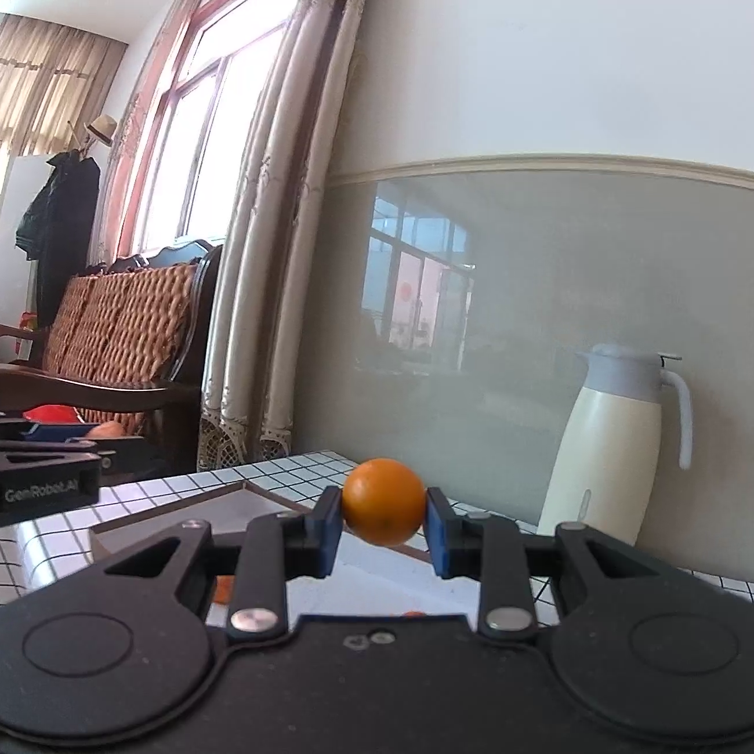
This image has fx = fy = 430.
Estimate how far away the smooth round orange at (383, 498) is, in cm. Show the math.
Physical size ≈ 2.9 cm
Opposite edges: (383, 458), (383, 545)
Size in pixels = 545 − 458 = 87 px
Distance from the camera = focal length × physical size / size in pixels = 430 × 2.9 / 87 = 14.3 cm
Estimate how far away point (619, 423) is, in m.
0.436
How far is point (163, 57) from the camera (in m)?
1.545
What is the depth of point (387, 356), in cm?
76.7
